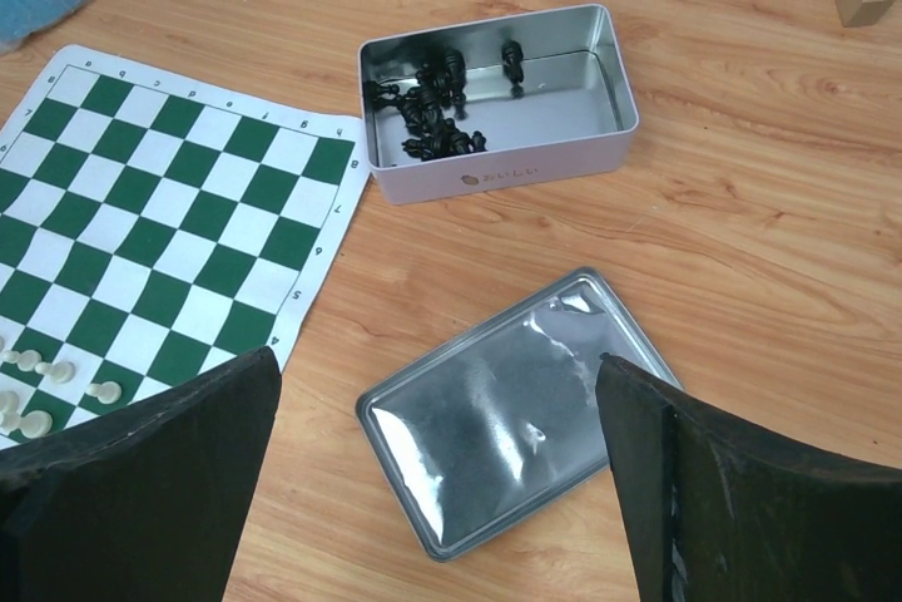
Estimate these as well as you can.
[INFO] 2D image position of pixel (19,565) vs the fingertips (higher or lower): Lower
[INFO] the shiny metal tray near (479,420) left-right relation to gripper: Right
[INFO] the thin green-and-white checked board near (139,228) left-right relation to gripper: Left
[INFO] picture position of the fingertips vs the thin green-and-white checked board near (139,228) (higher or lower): Lower
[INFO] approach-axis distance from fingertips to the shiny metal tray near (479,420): 8 cm
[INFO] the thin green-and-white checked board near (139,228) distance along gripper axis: 23 cm
